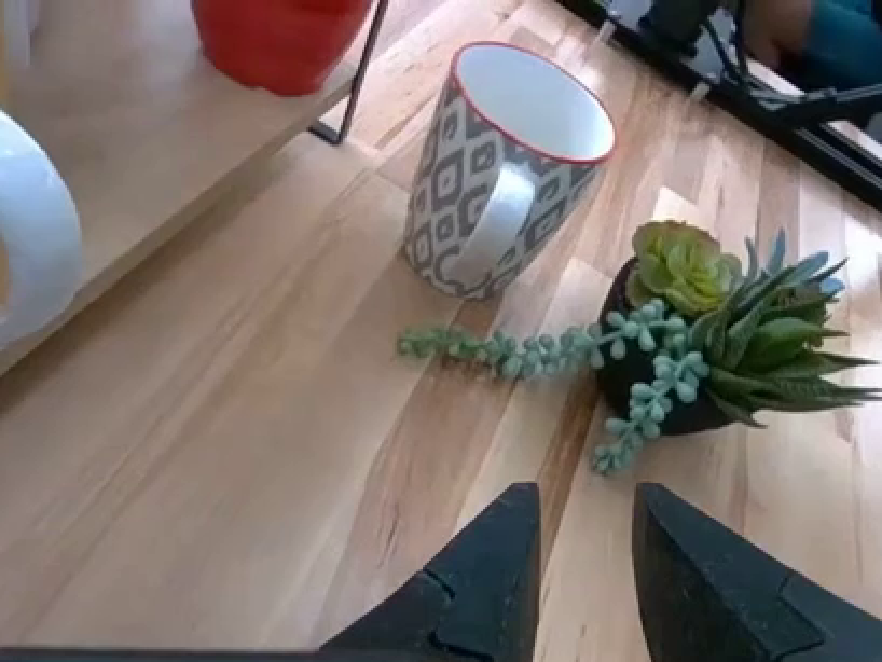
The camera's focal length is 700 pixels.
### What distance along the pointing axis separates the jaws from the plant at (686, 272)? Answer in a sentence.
The approach depth from the fingertips to the plant at (686, 272) is about 25 cm.

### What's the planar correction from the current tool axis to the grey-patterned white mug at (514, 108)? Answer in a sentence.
To line the gripper up with the grey-patterned white mug at (514, 108) in its own frame, it should move 2 cm left and 7 cm up.

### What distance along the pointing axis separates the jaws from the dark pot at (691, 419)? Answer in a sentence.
The approach depth from the fingertips to the dark pot at (691, 419) is about 22 cm.

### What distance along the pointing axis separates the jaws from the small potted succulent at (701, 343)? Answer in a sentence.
The approach depth from the fingertips to the small potted succulent at (701, 343) is about 22 cm.

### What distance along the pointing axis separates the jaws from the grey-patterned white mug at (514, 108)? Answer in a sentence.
The approach depth from the fingertips to the grey-patterned white mug at (514, 108) is about 28 cm.

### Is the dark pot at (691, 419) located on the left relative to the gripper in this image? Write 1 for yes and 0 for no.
0

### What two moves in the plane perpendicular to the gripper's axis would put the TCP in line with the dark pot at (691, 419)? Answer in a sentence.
To line the gripper up with the dark pot at (691, 419) in its own frame, it should move 7 cm right and 7 cm down.

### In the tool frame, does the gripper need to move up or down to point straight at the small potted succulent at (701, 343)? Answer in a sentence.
To aim directly at the small potted succulent at (701, 343), the end effector must shift, in its own frame, down.

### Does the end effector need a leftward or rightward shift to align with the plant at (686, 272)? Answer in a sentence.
Relative to the gripper, the plant at (686, 272) is on the right.

